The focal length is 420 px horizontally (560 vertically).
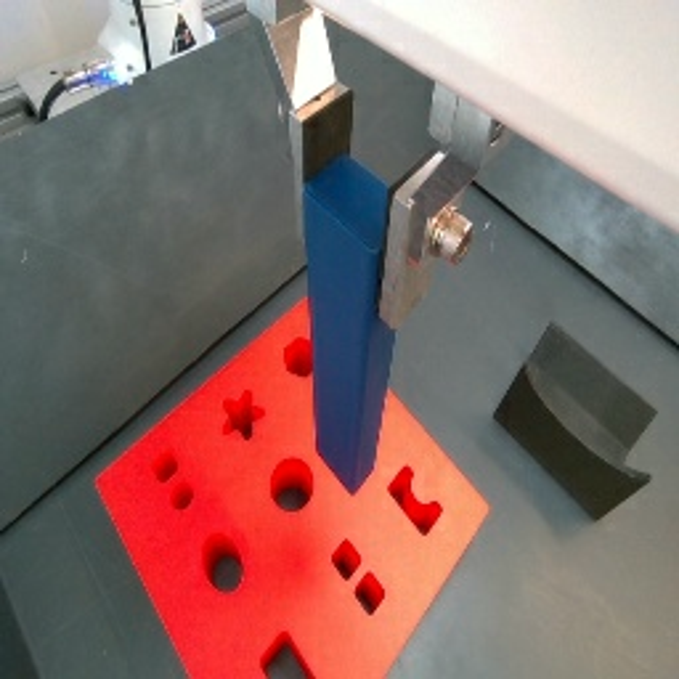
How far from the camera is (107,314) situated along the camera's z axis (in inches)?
15.24

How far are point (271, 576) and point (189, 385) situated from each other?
0.188 meters

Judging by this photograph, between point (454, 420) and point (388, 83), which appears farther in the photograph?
point (388, 83)

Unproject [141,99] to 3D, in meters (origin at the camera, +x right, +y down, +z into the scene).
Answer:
(-0.176, -0.170, 0.383)

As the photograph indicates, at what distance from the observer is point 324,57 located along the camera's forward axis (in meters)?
0.136

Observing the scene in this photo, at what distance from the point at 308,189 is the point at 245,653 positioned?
0.816 feet

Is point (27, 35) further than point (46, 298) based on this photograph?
Yes

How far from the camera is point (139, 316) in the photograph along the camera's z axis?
404 mm

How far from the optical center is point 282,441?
1.162 feet

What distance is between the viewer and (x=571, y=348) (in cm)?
44.7

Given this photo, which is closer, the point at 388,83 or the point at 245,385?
the point at 245,385

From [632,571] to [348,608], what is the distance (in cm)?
27.2

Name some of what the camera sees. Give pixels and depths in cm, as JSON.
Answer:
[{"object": "red board", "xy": [197, 553], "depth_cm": 30.9}]

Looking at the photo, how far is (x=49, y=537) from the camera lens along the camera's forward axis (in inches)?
13.93

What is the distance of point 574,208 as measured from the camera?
1.720 feet

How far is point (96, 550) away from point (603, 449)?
486 millimetres

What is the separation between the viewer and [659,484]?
16.38 inches

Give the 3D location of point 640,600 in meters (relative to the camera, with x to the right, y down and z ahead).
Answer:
(0.273, 0.171, 0.364)
